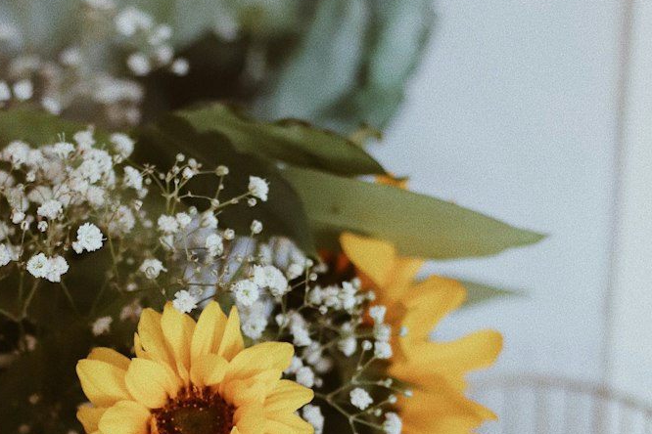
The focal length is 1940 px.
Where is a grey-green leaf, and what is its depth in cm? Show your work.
Pixel: (402, 218)
Endpoints: (282, 174), (537, 241)
Size in the image = sqrt((537 - 282)^2 + (241 - 174)^2) = 264 px
True size ≈ 7.8 cm
Distance from the camera = focal length * true size / size in the image = 1940 * 7.8 / 264 = 57.3 cm
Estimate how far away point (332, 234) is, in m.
0.59
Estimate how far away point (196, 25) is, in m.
0.76
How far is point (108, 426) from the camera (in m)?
0.46
